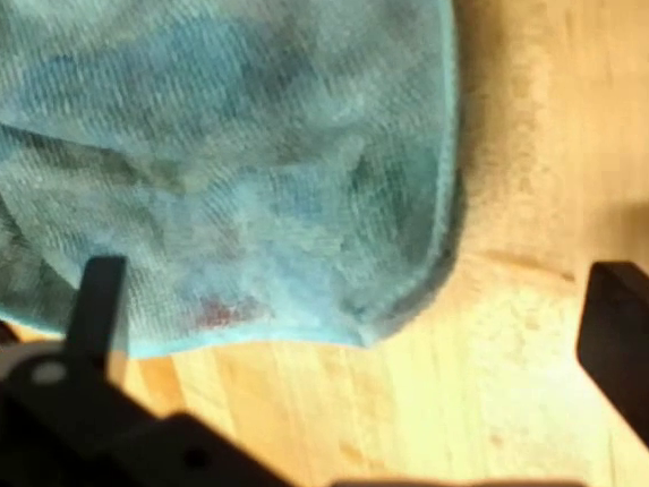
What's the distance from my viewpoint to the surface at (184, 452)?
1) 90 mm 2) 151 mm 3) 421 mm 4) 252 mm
1)
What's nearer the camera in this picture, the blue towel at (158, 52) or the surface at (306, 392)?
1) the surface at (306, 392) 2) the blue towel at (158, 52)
2)
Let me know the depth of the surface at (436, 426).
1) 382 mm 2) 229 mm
2)
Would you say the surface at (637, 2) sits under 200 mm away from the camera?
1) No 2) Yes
2)
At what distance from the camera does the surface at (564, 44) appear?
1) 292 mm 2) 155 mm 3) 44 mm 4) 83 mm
2)
